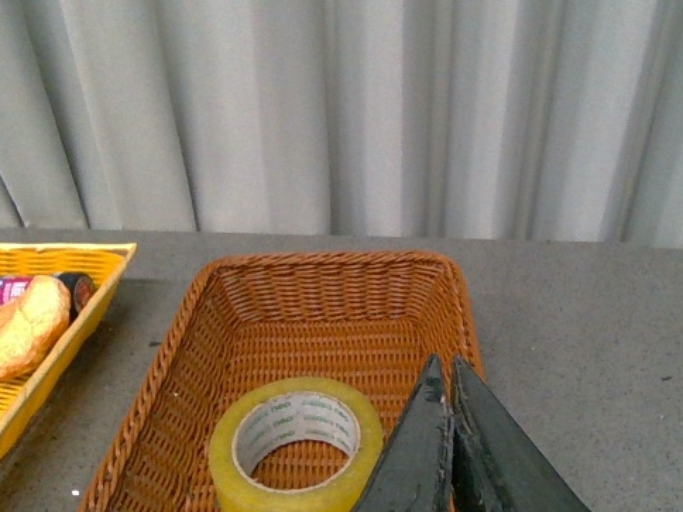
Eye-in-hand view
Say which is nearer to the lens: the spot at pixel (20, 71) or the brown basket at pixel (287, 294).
brown basket at pixel (287, 294)
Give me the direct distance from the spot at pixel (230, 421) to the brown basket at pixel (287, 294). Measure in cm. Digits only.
18.6
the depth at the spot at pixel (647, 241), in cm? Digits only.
69.3
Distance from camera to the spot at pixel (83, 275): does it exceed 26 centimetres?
Yep.
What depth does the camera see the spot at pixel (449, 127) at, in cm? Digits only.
65.9
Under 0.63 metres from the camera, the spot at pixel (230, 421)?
Yep.
